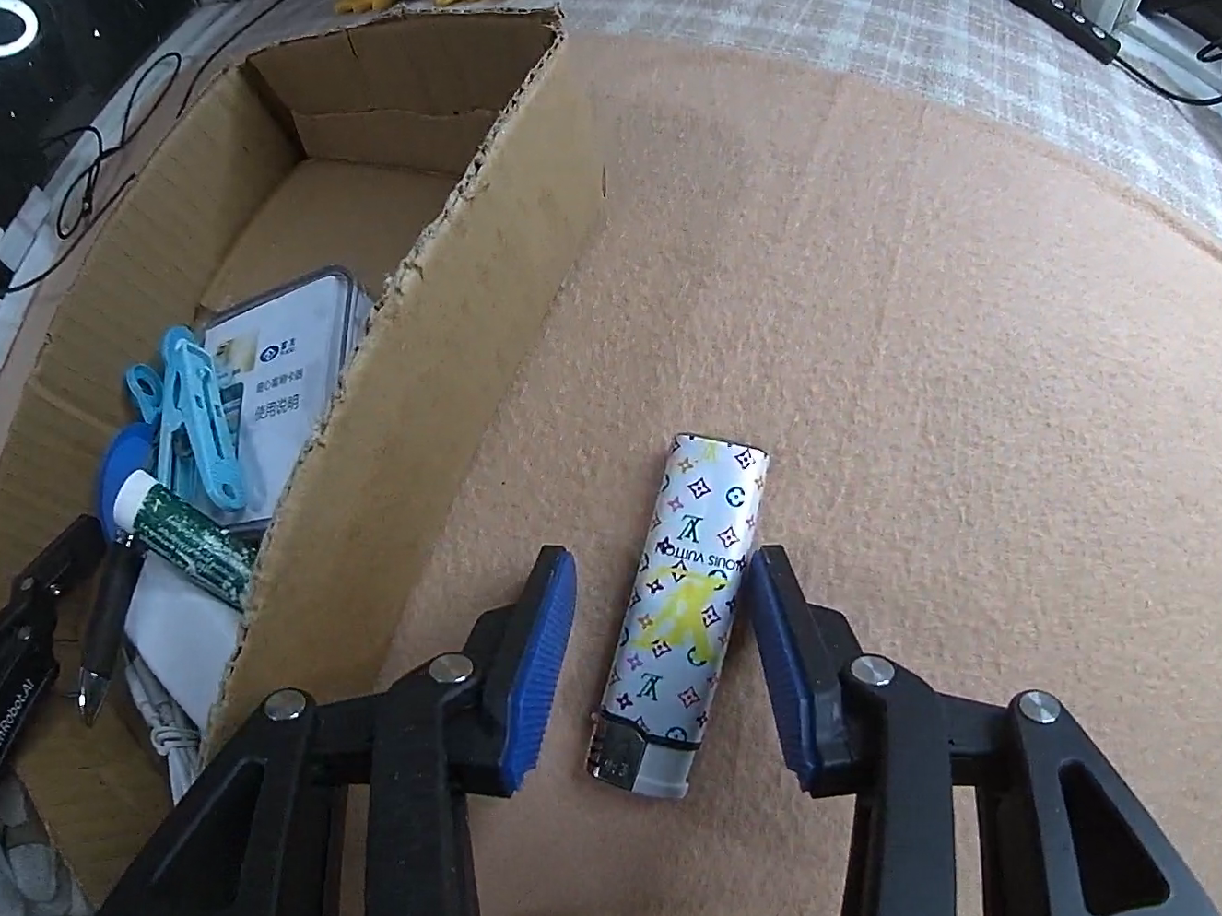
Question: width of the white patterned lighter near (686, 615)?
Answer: 2.3cm

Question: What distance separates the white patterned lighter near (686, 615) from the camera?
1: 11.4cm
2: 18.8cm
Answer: 1

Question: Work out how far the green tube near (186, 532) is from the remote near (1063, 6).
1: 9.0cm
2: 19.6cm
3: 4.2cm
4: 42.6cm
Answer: 4

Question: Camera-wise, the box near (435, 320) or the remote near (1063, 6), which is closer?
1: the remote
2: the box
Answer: 2

